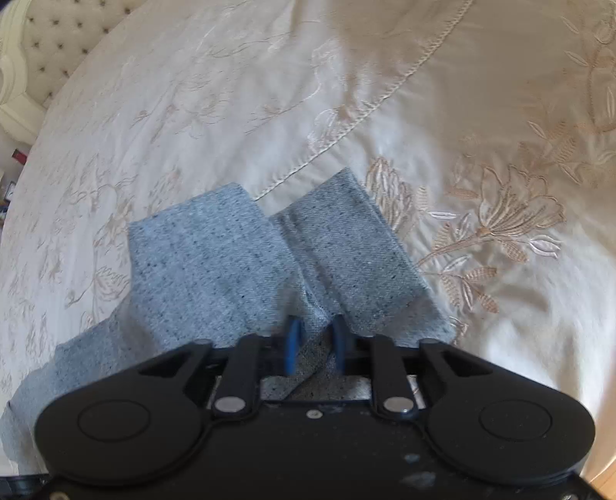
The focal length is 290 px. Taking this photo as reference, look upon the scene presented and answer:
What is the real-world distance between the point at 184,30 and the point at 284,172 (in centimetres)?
62.7

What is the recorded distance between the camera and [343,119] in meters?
0.214

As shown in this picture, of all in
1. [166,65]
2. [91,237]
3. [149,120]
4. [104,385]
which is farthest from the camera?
[166,65]

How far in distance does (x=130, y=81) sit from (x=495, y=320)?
770 millimetres

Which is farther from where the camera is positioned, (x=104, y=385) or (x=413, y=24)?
(x=413, y=24)

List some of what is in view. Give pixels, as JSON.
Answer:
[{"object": "tufted headboard", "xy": [50, 50]}]

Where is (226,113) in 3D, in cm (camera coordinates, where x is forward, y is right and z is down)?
(27.3, -9.4, -15.3)

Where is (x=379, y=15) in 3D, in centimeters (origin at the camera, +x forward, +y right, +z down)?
(22.6, 7.0, -26.2)

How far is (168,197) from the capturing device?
0.263 metres

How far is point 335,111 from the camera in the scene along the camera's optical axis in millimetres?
220

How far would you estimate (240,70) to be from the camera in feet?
0.975

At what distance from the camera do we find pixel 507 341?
125 millimetres

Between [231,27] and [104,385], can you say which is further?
[231,27]

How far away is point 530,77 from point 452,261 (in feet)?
0.498

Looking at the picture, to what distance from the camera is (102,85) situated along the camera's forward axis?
2.047ft

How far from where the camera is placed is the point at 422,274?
158 mm

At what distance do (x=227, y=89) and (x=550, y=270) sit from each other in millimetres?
358

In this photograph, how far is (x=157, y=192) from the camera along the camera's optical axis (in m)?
0.273
